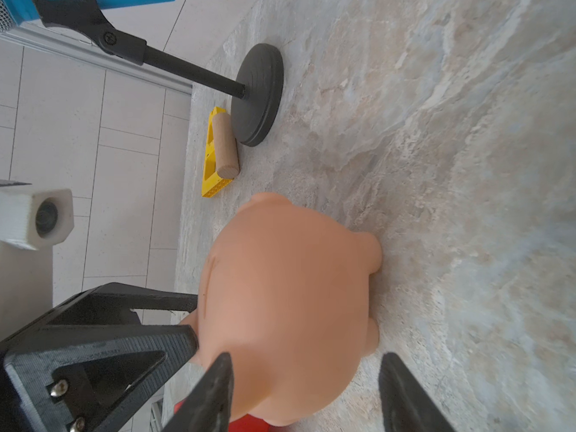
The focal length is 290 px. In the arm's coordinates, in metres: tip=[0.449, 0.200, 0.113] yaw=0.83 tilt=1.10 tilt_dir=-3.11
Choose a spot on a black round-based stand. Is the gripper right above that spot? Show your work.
Black round-based stand: pixel (259, 94)
Going straight down, the gripper lands at: (456, 332)
Gap right in the image ≈ -0.191 m
Gap up in the image ≈ 0.216 m
Image right, in the arm's axes = (cos(yaw), sin(yaw)) = (cos(0.83), sin(0.83)) = (0.675, 0.738)
Image up, in the arm's axes = (-sin(yaw), cos(yaw)) = (-0.738, 0.675)
Move = gap right * image right + gap up * image up = -0.191 * (0.675, 0.738) + 0.216 * (-0.738, 0.675) = (-0.288, 0.005) m
Target = tip + move = (0.449, 0.200) + (-0.288, 0.005) = (0.161, 0.205) m
Distance to move = sqrt((-0.288)^2 + 0.005^2) = 0.288 m
Lined up (within 0.02 m)? 0.288 >= 0.02, so no
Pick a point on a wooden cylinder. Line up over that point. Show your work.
Wooden cylinder: pixel (226, 147)
Going straight down, the gripper lands at: (456, 332)
Gap right in the image ≈ -0.281 m
Gap up in the image ≈ 0.185 m
Image right, in the arm's axes = (cos(yaw), sin(yaw)) = (cos(0.83), sin(0.83)) = (0.675, 0.738)
Image up, in the arm's axes = (-sin(yaw), cos(yaw)) = (-0.738, 0.675)
Move = gap right * image right + gap up * image up = -0.281 * (0.675, 0.738) + 0.185 * (-0.738, 0.675) = (-0.326, -0.083) m
Target = tip + move = (0.449, 0.200) + (-0.326, -0.083) = (0.123, 0.117) m
Distance to move = sqrt((-0.326)^2 + (-0.083)^2) = 0.336 m
Lined up already (within 0.02 m)? 0.336 >= 0.02, so no
